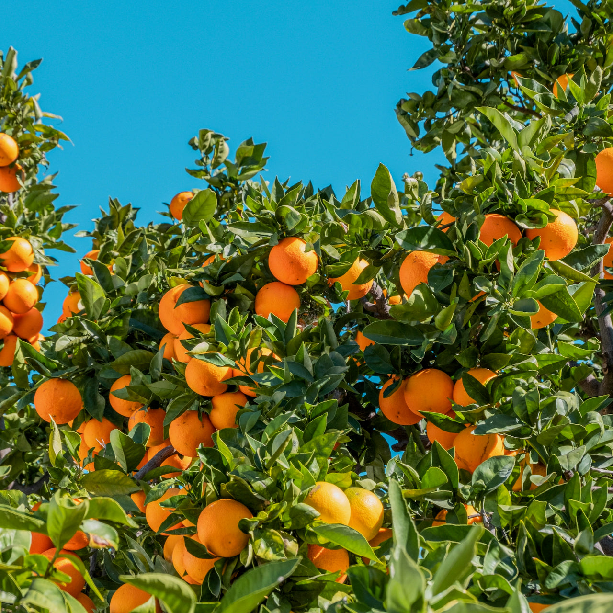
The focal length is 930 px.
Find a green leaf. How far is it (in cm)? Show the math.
Location: (199, 208)
Edge pixels: (186, 224), (214, 192)
Span in the image = sqrt((214 - 186)**2 + (224 - 192)**2) = 43 px
Actual span ~ 7.8 cm
Depth = focal length * actual span / span in the image = 930 * 7.8 / 43 = 168.7 cm
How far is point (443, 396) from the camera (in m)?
1.36
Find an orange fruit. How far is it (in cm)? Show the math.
Location: (223, 527)
Edge pixels: (221, 557), (225, 498)
Span in the image = sqrt((225 - 221)**2 + (557 - 498)**2) = 59 px
Actual span ~ 7.2 cm
Depth = focal length * actual span / span in the image = 930 * 7.2 / 59 = 113.5 cm
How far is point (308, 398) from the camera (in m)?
1.30
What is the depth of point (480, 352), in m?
1.36
